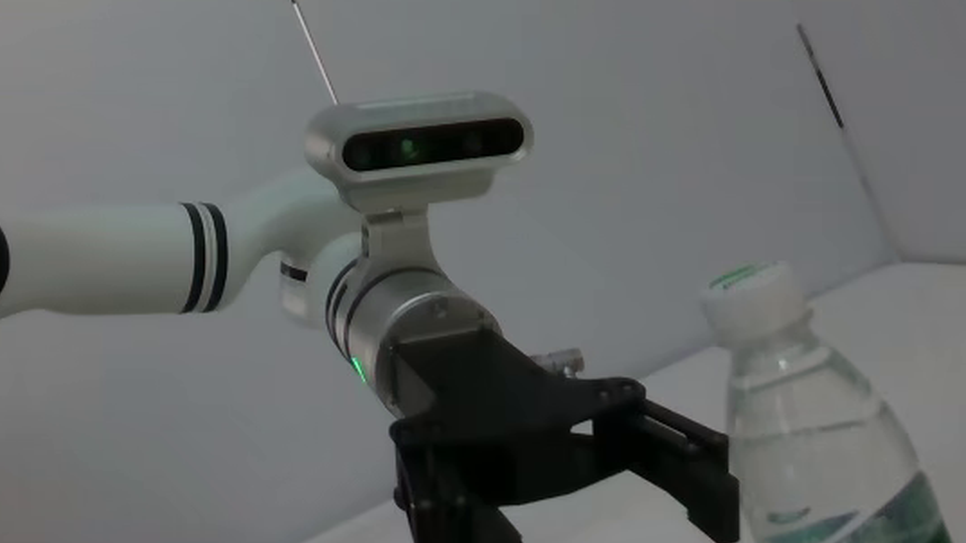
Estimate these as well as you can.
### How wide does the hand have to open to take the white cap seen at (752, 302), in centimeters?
About 3.1 cm

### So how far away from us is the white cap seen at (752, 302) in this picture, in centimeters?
About 35.6 cm

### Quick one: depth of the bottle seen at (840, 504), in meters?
About 0.346 m

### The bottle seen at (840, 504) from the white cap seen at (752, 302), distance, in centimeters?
About 6.7 cm

